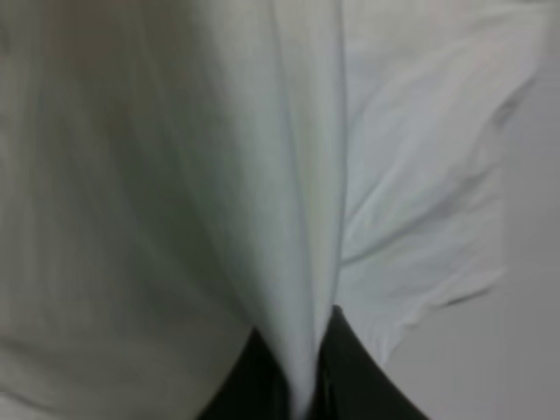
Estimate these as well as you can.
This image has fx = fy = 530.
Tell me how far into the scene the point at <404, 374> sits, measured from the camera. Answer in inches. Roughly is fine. 14 inches
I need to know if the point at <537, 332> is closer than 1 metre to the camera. yes
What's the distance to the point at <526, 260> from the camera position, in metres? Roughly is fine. 0.41 metres
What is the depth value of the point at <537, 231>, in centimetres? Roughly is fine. 41 centimetres
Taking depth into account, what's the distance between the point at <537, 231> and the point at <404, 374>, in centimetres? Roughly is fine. 16 centimetres
